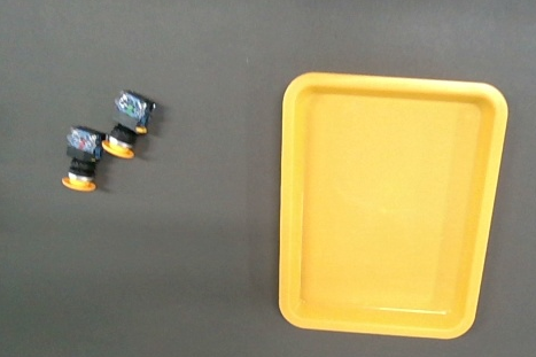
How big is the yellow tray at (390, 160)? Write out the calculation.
Real size ≈ 33.0 cm
Edges: (379, 332), (397, 78)
Apparent size = √((397 - 379)² + (332 - 78)²) = 255 px
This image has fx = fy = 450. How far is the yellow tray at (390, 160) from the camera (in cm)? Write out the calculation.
Distance = focal length × real size / apparent size = 450 × 33.0 / 255 = 58.2 cm
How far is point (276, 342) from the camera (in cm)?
65.3
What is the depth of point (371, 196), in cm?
58.1
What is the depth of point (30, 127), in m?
0.58
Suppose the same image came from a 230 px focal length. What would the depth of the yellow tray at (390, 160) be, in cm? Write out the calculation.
Distance = focal length × real size / apparent size = 230 × 33.0 / 255 = 29.8 cm
